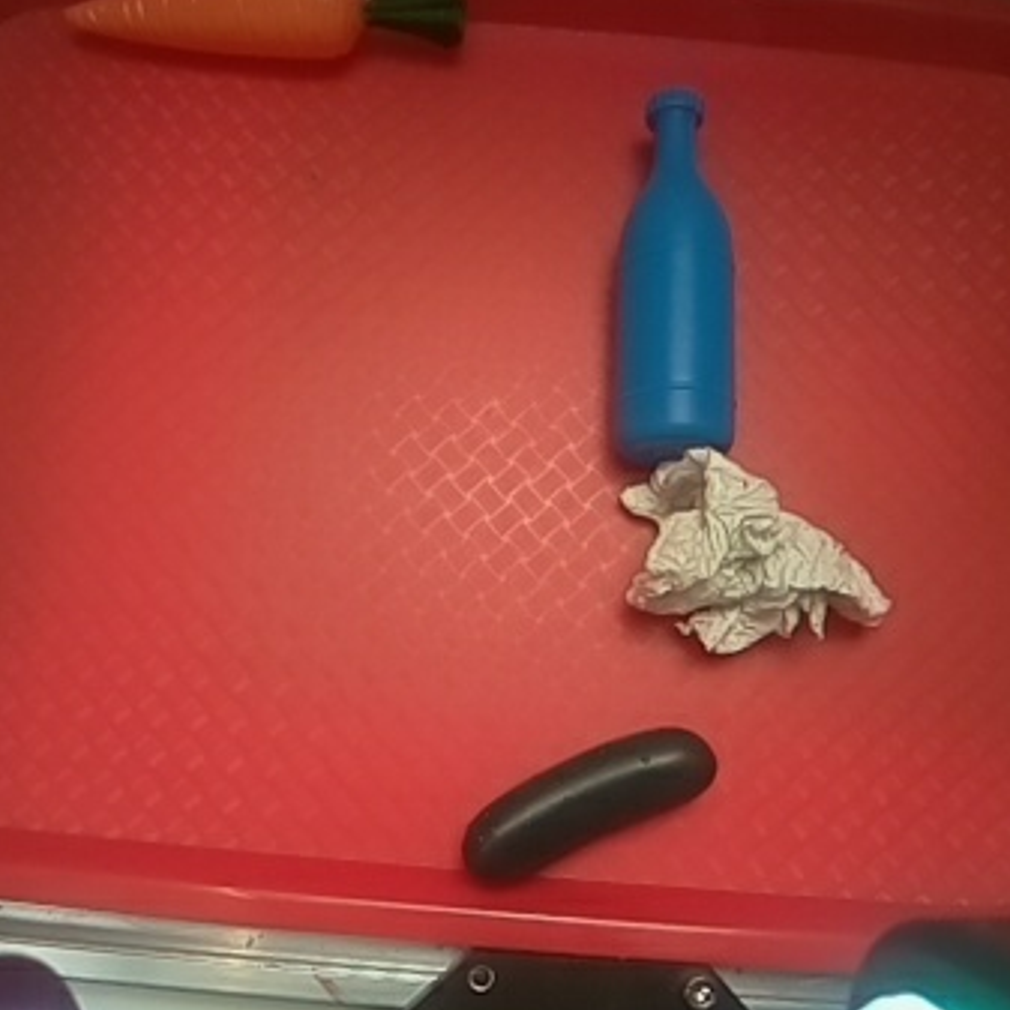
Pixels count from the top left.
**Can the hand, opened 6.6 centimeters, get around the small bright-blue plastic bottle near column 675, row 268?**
Yes

